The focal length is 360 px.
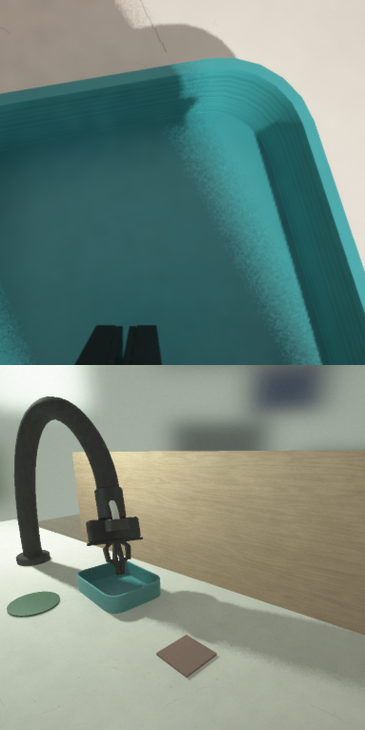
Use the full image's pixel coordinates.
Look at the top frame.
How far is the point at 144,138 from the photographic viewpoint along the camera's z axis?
152 mm

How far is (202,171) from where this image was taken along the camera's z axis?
151 mm

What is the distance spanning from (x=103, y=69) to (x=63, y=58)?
0.019 meters

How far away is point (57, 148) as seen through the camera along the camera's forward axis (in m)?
0.148

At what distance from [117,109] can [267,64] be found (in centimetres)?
7.7

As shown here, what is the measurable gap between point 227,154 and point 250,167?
0.43 inches

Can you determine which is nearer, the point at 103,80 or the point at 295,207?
the point at 103,80

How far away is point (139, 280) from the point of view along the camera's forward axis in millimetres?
138

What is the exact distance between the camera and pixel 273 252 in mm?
146

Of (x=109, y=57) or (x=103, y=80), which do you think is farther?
(x=109, y=57)

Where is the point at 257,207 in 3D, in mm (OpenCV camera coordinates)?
(31, 10, 150)

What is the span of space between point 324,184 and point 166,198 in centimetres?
6.0

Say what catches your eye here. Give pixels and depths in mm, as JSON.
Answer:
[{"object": "tray", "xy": [141, 225], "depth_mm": 143}]

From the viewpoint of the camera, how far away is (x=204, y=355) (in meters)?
0.134

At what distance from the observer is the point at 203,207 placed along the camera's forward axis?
0.147 m

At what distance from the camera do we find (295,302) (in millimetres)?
142

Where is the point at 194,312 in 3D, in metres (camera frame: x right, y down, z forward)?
(0.004, 0.049, 0.137)

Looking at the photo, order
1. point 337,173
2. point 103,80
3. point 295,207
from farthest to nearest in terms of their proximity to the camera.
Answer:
point 337,173 → point 295,207 → point 103,80
